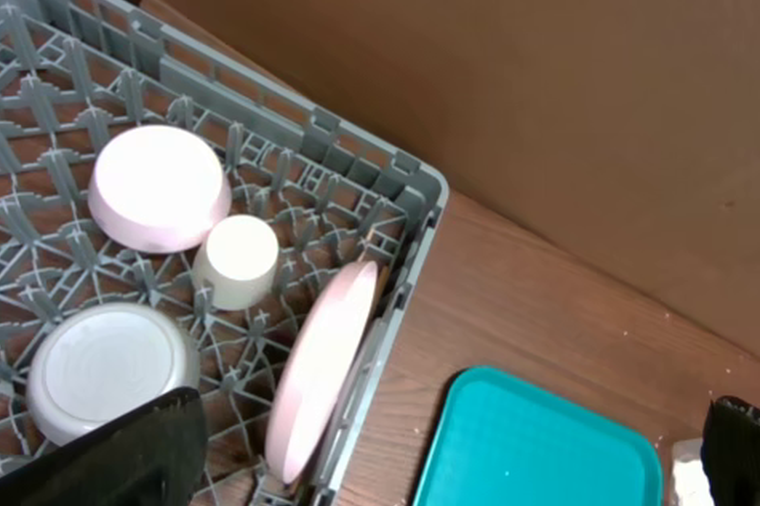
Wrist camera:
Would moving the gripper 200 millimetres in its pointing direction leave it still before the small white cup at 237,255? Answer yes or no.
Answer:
yes
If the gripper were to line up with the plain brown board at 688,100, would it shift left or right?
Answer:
right
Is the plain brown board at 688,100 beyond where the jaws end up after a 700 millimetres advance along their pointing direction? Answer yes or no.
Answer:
no
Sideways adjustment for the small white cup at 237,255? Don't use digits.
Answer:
left one hundred eighty-three millimetres
